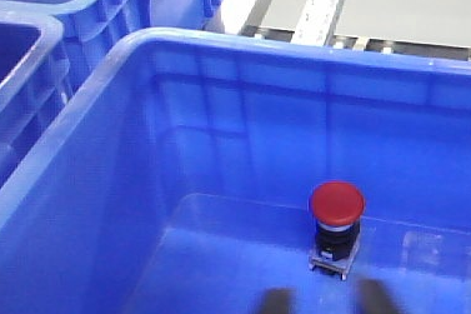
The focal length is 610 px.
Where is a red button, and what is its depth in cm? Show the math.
Position in the image: (336, 200)
Edge pixels: (310, 203), (364, 203)
Apparent size = 364 − 310 = 54 px
Real size ≈ 3.7 cm
Depth = focal length × real size ÷ apparent size = 610 × 3.7 ÷ 54 = 41.8 cm
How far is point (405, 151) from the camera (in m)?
0.450
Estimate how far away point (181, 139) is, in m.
0.492
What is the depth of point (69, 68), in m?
0.464
